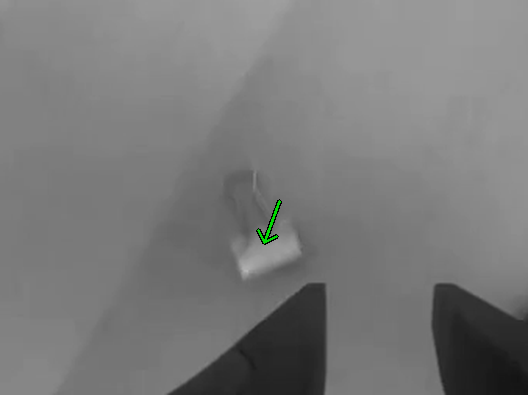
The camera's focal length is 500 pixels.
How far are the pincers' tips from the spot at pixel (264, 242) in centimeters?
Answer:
Roughly 3 cm.
